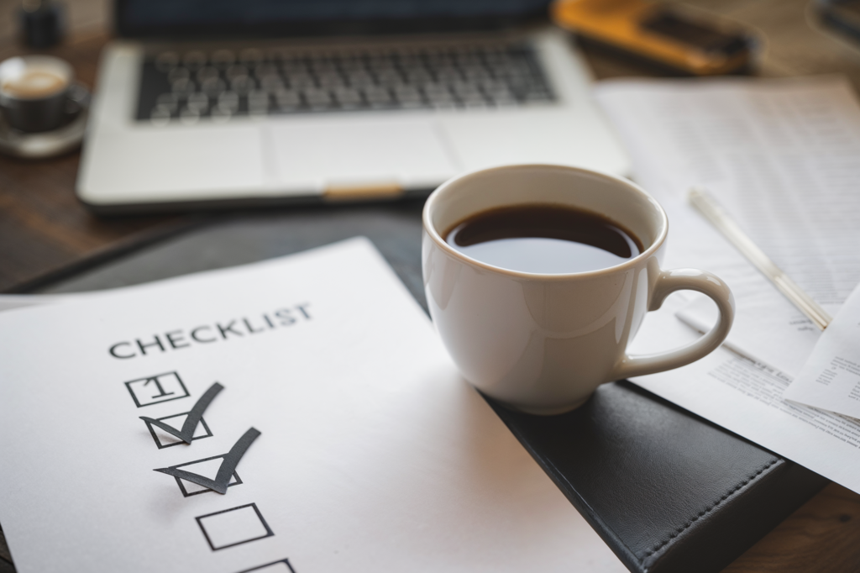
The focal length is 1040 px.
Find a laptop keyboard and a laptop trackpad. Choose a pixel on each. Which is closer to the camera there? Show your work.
Laptop keyboard: pixel (336, 80), depth: about 64.7 cm
Laptop trackpad: pixel (360, 153), depth: about 58.4 cm
Compare the depths: 58.4 < 64.7
Closer to the camera: laptop trackpad
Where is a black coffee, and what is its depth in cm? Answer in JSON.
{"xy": [544, 240], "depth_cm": 43.8}
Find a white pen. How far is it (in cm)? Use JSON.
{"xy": [757, 256], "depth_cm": 50.7}
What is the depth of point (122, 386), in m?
0.422
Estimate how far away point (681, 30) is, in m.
0.715
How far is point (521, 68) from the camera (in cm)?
66.8
